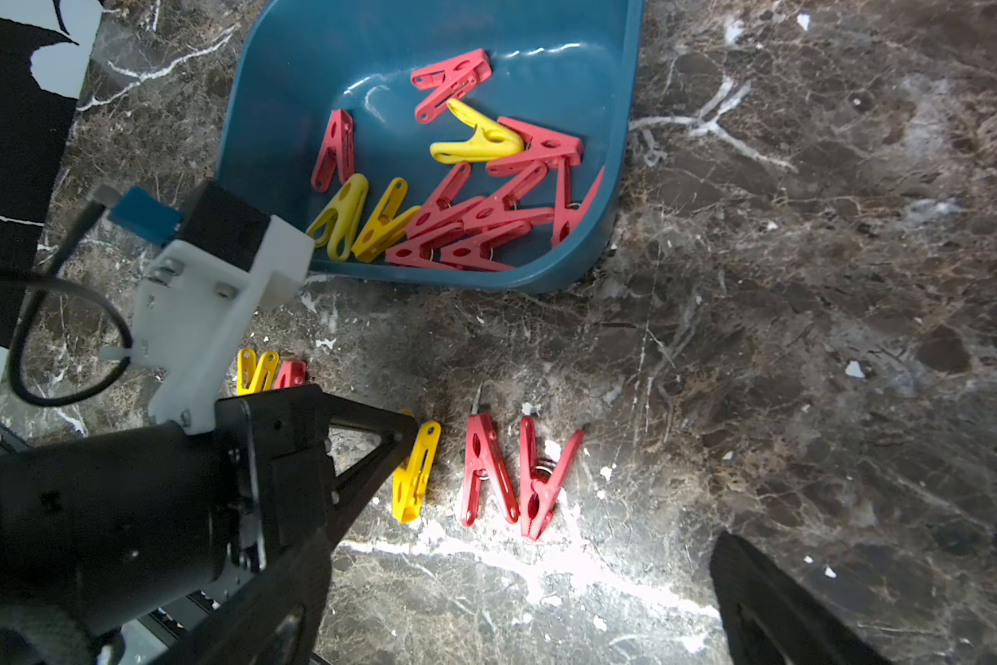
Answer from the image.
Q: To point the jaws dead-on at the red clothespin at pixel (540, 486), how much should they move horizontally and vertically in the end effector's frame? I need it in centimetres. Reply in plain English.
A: The sideways and vertical offset from the gripper's axis to the red clothespin at pixel (540, 486) is 1.1 centimetres to the right and 6.5 centimetres down.
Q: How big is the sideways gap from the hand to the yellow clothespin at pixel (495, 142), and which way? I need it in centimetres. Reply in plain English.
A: Compared with the fingertips, the yellow clothespin at pixel (495, 142) sits off to the side by 1.6 centimetres to the left.
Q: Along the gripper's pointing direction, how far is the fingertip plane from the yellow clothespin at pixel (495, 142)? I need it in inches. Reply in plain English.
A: The gripper's remaining advance to be level with the yellow clothespin at pixel (495, 142) is 7.6 inches.
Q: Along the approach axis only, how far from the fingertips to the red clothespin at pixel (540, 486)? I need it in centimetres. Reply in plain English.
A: Counting only the direction the gripper points, the red clothespin at pixel (540, 486) is ahead of the jaw tips by 7.9 centimetres.
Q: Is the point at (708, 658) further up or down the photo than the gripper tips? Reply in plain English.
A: The point at (708, 658) is further down in the photo.
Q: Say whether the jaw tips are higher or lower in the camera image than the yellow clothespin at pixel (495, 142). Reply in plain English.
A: In the camera image, the jaw tips appear lower than the yellow clothespin at pixel (495, 142).
